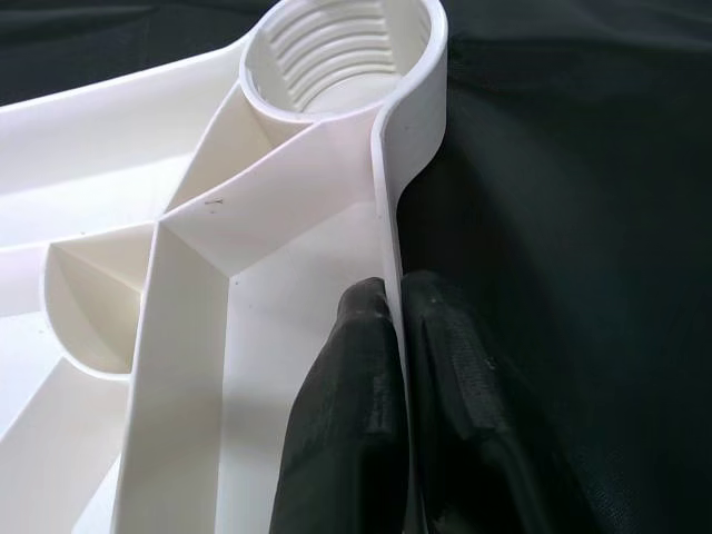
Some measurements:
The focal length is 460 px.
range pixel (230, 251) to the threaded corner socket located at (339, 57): 82 mm
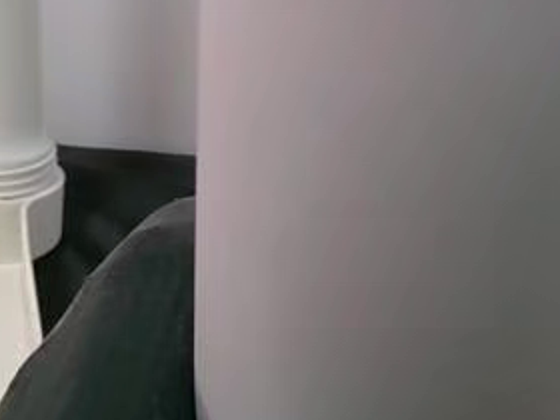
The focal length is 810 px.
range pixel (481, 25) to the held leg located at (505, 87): 4 mm
